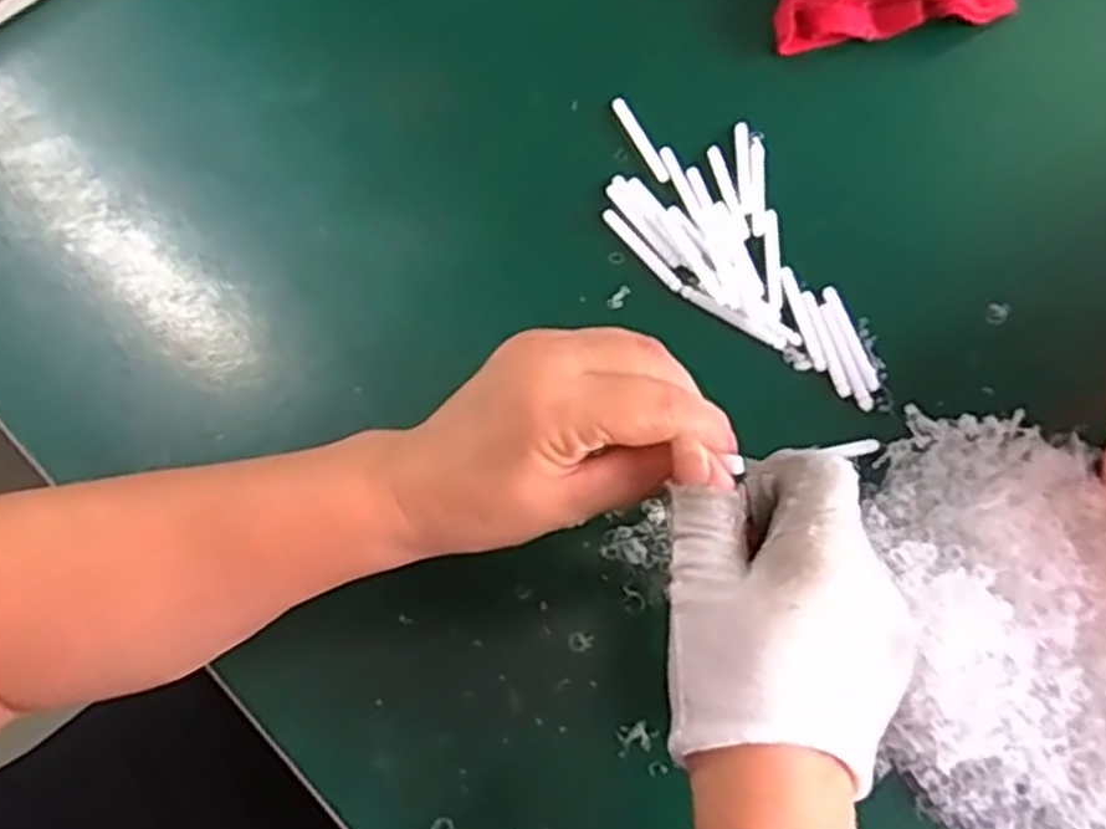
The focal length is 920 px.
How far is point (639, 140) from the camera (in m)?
0.506
